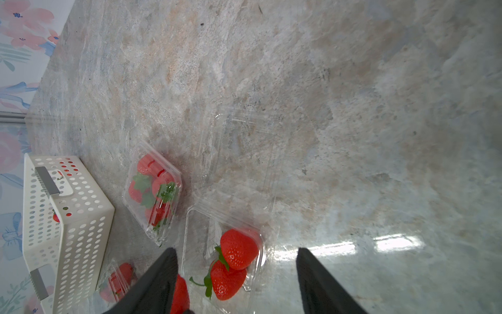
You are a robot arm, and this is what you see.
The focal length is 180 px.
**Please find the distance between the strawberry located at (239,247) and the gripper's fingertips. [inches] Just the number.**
3.7

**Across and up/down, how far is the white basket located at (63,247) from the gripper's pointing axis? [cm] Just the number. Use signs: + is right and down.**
[-30.6, 17.9]

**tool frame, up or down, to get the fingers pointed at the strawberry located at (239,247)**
down

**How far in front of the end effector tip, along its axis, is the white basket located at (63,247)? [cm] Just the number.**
14.1

